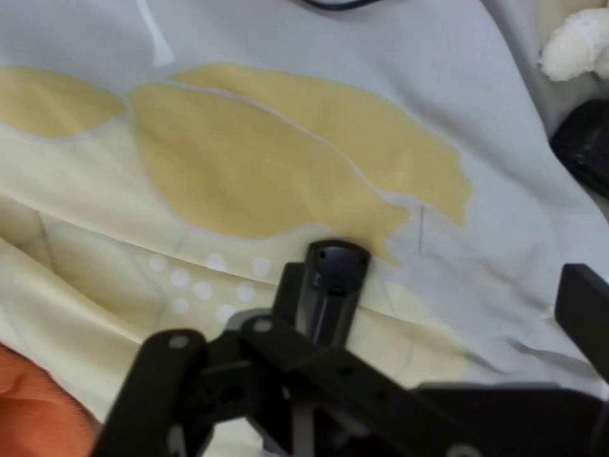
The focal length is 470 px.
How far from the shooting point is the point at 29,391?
1.147 ft

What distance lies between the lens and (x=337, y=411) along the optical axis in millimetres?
83

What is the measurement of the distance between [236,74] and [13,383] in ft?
0.865

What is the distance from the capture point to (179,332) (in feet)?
0.363

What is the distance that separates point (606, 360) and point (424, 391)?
6.8 centimetres

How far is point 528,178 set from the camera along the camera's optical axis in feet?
1.137

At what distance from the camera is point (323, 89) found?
30.7 centimetres

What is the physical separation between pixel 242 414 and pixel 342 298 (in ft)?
0.784

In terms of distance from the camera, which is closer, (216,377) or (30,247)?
(216,377)

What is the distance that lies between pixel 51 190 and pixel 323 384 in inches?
10.80

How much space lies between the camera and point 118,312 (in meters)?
0.346

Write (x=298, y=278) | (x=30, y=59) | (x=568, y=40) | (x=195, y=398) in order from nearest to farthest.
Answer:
(x=195, y=398) → (x=298, y=278) → (x=30, y=59) → (x=568, y=40)

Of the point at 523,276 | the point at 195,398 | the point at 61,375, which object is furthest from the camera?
the point at 523,276

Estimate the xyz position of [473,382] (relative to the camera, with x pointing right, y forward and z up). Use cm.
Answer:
(14.5, 38.7, -13.2)

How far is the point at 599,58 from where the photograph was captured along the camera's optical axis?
0.330 meters

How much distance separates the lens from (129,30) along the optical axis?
0.284 metres

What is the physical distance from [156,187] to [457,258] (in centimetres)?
22.8

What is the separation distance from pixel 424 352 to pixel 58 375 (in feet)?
0.904

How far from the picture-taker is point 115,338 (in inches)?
13.25

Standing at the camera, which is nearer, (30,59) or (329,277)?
(30,59)

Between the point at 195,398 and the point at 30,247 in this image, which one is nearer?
the point at 195,398

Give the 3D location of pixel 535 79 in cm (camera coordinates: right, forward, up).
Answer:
(17.3, 33.6, 11.1)

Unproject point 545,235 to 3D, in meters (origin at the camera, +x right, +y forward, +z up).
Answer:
(0.192, 0.355, -0.006)
